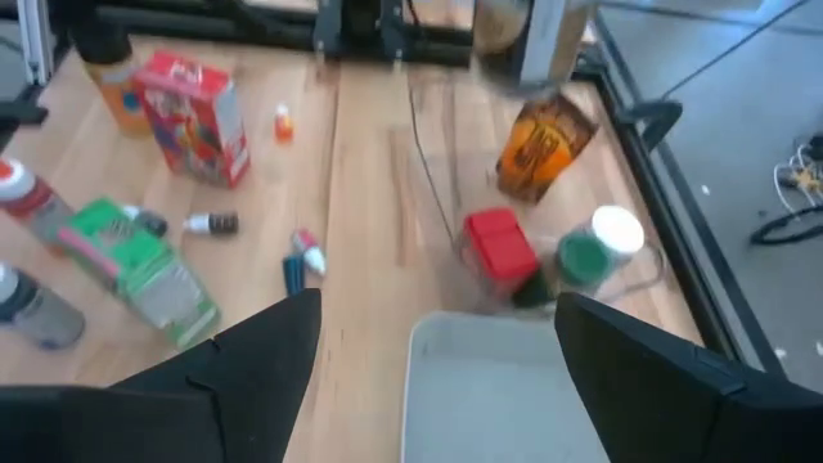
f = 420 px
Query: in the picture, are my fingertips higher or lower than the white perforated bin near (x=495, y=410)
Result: The fingertips are higher in the picture.
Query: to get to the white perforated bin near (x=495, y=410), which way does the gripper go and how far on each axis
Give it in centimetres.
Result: Relative to the gripper's fingertips, the white perforated bin is positioned 6.4 centimetres right, 21.2 centimetres down and 18.6 centimetres forward.
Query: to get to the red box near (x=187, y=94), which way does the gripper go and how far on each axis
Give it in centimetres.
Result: Relative to the gripper's fingertips, the red box near (x=187, y=94) is positioned 19.7 centimetres left, 4.3 centimetres up and 27.1 centimetres forward.
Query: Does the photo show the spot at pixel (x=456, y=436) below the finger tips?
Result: Yes.
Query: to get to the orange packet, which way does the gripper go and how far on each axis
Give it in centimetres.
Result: Relative to the gripper's fingertips, the orange packet is positioned 13.7 centimetres right, 0.6 centimetres up and 33.9 centimetres forward.
